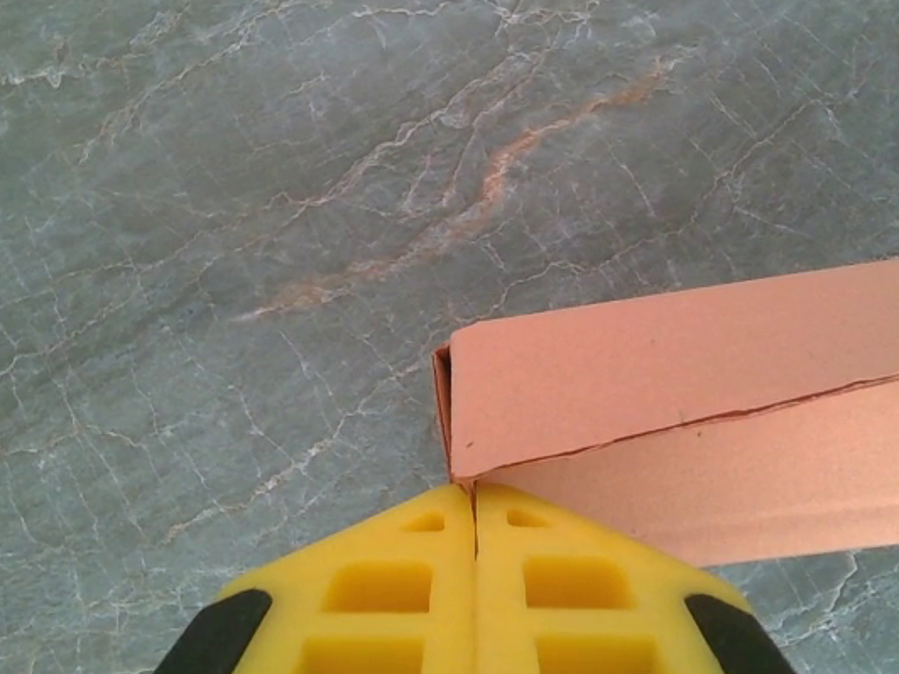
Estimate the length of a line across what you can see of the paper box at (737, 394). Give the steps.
Actual size ≈ 4.6 cm
Opposite edges: (722, 285), (760, 558)
Size in pixels = √((760 - 722)² + (558 - 285)²) = 276 px
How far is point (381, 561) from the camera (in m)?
0.071
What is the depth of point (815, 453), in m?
0.096
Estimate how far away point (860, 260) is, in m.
0.230
